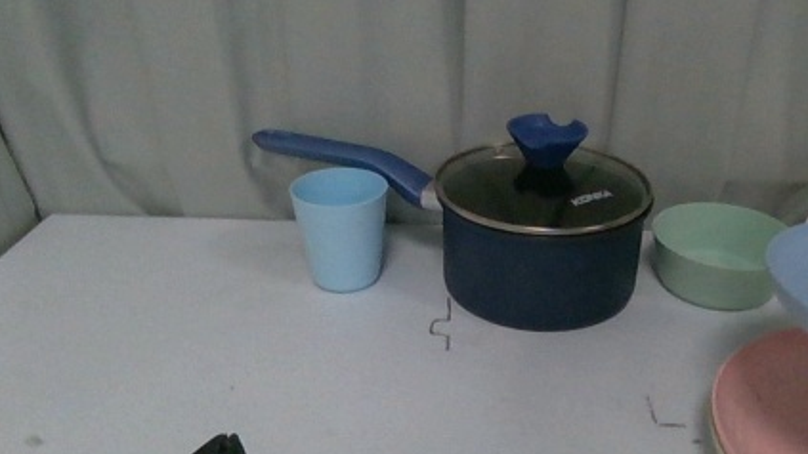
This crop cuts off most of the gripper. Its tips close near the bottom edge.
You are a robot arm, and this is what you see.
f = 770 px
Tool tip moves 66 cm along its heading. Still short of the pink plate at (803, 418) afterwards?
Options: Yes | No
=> No
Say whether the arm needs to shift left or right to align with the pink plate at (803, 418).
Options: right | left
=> right
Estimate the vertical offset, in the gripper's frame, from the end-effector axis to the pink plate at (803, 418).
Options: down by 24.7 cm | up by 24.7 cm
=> down by 24.7 cm
